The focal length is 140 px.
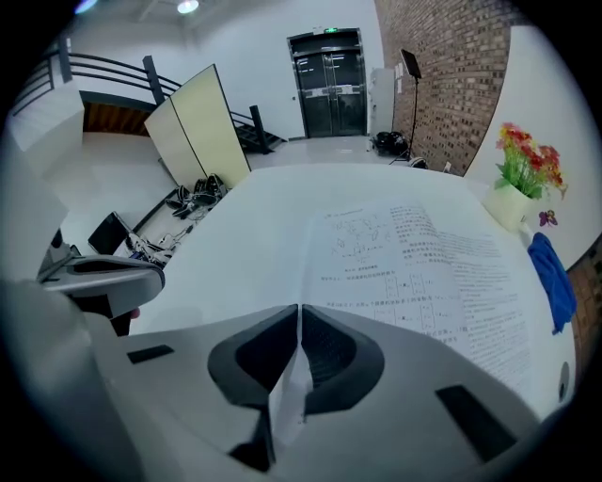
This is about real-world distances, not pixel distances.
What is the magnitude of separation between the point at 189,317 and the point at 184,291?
0.145 ft

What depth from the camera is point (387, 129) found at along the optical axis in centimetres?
266.0

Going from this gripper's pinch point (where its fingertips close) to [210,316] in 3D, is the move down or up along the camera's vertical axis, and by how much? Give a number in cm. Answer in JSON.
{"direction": "down", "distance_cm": 3.9}

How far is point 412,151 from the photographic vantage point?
183.4 cm

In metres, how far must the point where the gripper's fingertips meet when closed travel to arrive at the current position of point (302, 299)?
0.033

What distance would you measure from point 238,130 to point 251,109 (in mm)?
936

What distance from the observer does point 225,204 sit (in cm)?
29.7

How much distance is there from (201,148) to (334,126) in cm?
386.4

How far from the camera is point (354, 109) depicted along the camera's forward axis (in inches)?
125.04

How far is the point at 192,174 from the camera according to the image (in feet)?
6.745

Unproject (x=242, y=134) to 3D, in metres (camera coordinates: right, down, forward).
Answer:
(-1.692, -2.952, 3.353)

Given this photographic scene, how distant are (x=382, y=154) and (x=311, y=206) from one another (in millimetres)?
3130

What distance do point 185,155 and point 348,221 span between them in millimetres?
2888

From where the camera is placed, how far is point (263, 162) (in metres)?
3.024

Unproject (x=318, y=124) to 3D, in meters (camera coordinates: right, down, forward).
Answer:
(0.541, -3.553, 3.764)

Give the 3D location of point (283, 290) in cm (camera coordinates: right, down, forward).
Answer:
(-1.9, 5.8, 14.6)

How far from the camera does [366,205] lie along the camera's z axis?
0.690 ft

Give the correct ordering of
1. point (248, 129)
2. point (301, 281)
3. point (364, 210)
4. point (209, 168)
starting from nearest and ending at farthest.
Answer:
point (301, 281) < point (364, 210) < point (209, 168) < point (248, 129)

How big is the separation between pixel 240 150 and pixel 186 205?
1.338 meters

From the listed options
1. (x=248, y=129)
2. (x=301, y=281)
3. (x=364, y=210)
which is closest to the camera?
(x=301, y=281)

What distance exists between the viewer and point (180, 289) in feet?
0.537

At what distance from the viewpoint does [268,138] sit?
3878 mm

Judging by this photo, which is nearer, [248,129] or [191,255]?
[191,255]

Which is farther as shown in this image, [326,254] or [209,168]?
[209,168]

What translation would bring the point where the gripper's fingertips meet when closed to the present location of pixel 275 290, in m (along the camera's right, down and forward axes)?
(-0.022, 0.005, 0.042)

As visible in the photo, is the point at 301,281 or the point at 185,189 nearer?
the point at 301,281

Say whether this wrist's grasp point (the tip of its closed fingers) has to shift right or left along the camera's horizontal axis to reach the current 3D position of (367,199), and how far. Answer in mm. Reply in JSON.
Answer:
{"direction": "right", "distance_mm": 118}
